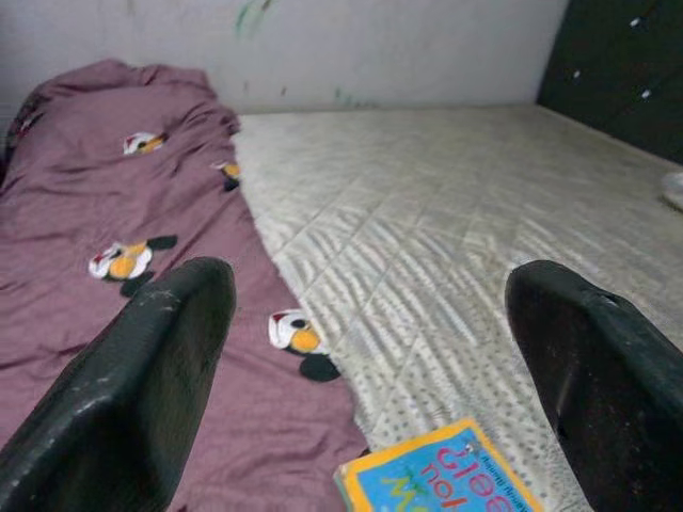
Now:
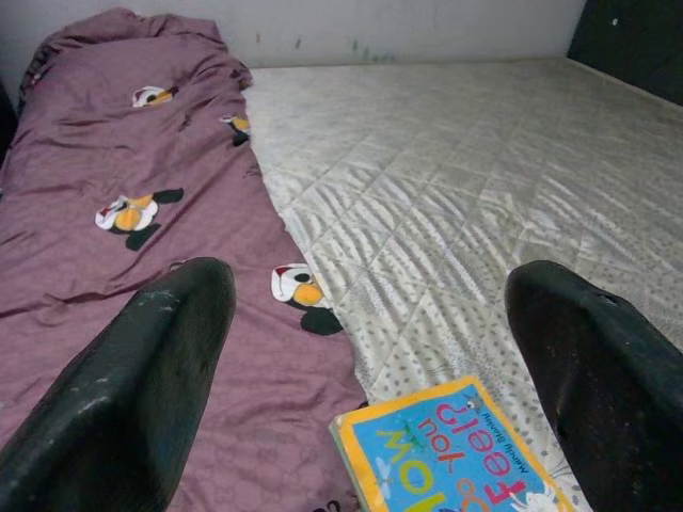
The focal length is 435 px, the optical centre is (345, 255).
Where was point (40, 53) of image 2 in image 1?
[30, 101]
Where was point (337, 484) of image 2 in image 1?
out of view
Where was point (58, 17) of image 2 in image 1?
[50, 67]
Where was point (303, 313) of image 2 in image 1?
[301, 359]
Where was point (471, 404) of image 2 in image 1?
[469, 448]
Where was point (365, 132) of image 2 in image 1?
[351, 177]
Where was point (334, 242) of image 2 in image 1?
[327, 287]
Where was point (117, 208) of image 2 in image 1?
[111, 255]
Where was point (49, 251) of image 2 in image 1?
[42, 301]
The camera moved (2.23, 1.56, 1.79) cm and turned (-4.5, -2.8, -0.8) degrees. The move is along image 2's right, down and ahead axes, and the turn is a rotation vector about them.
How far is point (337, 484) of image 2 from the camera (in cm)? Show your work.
Same point in image 1: out of view, so can't triangulate
Estimated depth ≈ 36.7 cm
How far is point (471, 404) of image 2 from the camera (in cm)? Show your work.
Same point in image 1: (469, 448)
Lens distortion: small
Corrected for the turn = (469, 448) rotated by (4.5, 2.8, 0.8) degrees = (486, 413)
Disparity in x = 486 − 471 = 15 px
Pixels from centre = 486 − 345 = 141 px
Depth = (focal length × move right − pixels from centre × move ahead) / disparity = (435 × 2.23 − 141 × 1.79) / 15 = (970.05 − 252.39) / 15 = 717.66 / 15 = 47.8 cm
